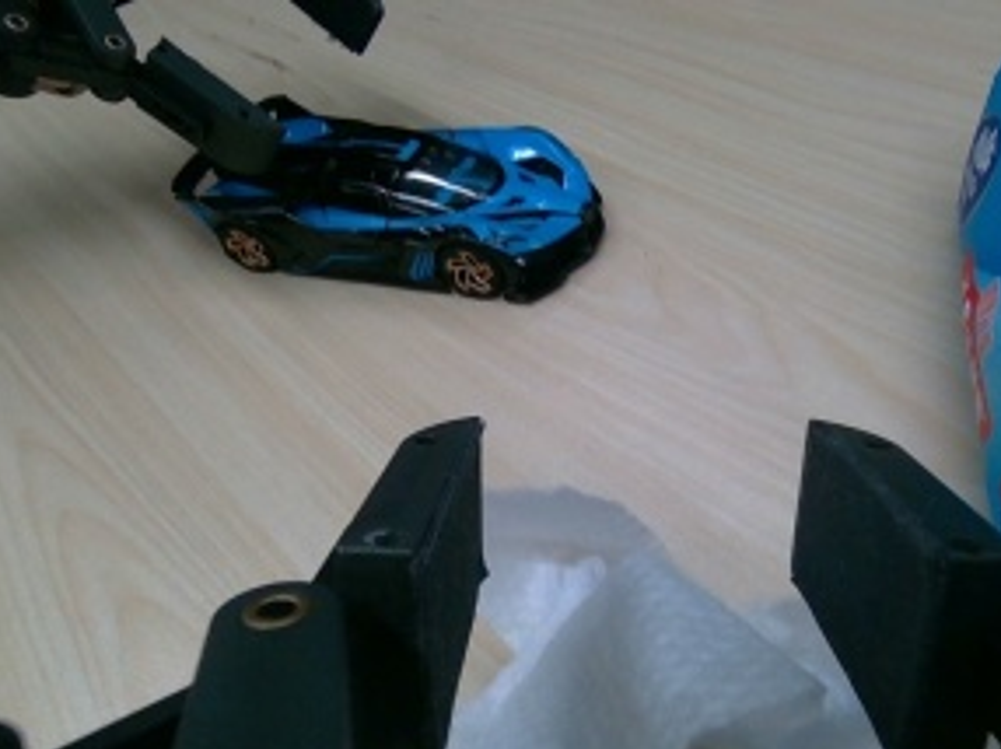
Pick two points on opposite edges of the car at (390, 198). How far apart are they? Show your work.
Physical span ~ 15.9 cm
Edge pixels: (177, 175), (605, 223)
Apparent span = sqrt((605 - 177)**2 + (223 - 175)**2) = 431 px
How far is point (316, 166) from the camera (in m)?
0.268
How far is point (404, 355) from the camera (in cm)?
24.1
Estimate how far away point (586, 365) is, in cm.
22.7
